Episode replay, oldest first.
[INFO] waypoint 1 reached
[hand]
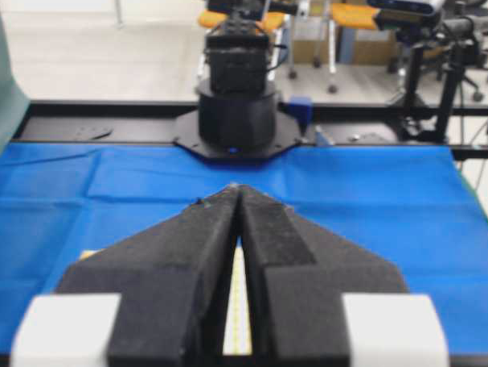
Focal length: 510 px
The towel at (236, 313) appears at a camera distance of 47cm.
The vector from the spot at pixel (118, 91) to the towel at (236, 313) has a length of 284cm.
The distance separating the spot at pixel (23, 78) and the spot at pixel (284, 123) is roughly 295cm.
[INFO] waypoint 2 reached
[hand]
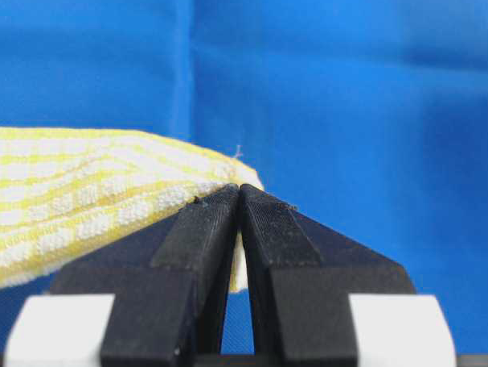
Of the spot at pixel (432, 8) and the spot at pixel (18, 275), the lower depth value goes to the spot at pixel (18, 275).
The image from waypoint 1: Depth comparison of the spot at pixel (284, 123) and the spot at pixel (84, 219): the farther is the spot at pixel (284, 123).
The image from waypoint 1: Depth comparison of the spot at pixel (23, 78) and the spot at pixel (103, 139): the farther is the spot at pixel (23, 78).
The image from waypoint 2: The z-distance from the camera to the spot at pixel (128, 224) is 15cm.
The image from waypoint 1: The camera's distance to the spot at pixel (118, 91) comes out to 311cm.
